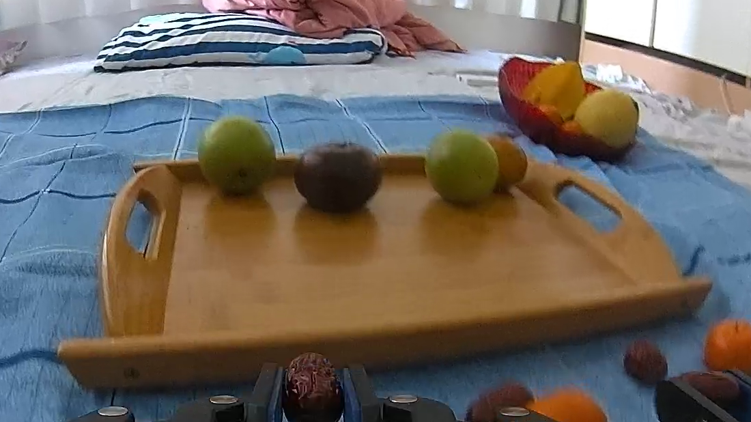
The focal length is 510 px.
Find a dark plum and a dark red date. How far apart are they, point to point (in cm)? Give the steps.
Dark plum: pixel (337, 177), depth ≈ 35.5 cm
Dark red date: pixel (313, 394), depth ≈ 12.7 cm
Gap in the image plane ≈ 9.1 cm
Depth gap = 35.5 - 12.7 = 22.8 cm
Straight-line distance = sqrt(gap in the image plane^2 + depth gap^2) = sqrt(9.1^2 + 22.8^2) = 24.5 cm
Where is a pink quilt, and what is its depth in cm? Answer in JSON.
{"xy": [326, 5], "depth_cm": 113.7}
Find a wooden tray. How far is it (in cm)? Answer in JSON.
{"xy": [387, 274], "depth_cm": 30.2}
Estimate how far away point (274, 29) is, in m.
1.15
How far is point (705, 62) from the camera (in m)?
1.06
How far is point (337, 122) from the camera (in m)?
0.61
